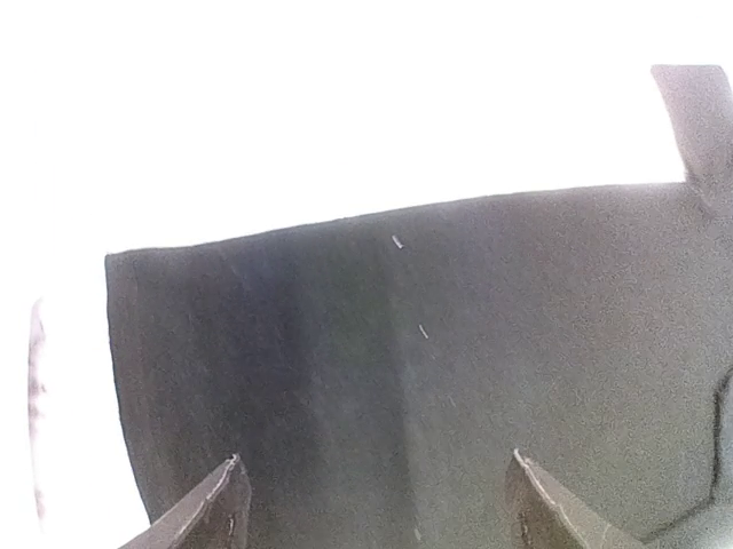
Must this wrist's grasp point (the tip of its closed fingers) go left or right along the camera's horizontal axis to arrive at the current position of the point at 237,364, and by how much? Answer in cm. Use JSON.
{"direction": "left", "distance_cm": 7.2}

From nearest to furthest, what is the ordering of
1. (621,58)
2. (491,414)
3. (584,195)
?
(491,414) → (584,195) → (621,58)

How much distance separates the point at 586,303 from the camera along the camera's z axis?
0.727 feet

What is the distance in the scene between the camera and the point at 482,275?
21.3 centimetres

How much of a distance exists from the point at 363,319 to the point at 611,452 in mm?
195

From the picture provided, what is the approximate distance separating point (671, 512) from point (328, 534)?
285 millimetres

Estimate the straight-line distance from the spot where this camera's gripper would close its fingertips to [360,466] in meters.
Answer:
0.110

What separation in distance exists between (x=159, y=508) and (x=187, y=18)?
317mm

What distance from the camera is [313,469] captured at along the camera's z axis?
0.618 ft

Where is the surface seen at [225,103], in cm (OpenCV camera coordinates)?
(-8.9, -10.7, 20.3)

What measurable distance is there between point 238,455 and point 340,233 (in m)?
0.132

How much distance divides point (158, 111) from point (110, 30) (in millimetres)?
101

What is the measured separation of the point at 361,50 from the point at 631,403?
300 millimetres

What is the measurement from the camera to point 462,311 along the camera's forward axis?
20.9 centimetres

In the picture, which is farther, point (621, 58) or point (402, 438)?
point (621, 58)

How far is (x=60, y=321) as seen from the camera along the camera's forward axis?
0.176 metres

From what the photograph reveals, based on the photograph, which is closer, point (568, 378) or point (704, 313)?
point (568, 378)

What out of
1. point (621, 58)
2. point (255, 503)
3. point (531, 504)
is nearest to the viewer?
point (531, 504)

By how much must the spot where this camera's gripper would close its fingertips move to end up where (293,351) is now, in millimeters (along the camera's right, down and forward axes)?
(-42, -17, 102)

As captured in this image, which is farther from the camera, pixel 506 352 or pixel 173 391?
pixel 506 352

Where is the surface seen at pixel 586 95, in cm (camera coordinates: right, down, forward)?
(16.3, -14.3, 24.1)

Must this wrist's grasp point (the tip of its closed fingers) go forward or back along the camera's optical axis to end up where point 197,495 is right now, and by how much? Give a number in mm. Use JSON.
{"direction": "back", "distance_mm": 22}

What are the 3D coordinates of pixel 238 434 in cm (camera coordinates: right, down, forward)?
(-7.2, 8.1, 18.6)

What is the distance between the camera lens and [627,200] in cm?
23.6

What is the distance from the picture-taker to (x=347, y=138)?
21.1cm

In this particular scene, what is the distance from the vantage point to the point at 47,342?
0.570 feet

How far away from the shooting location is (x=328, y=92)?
0.696ft
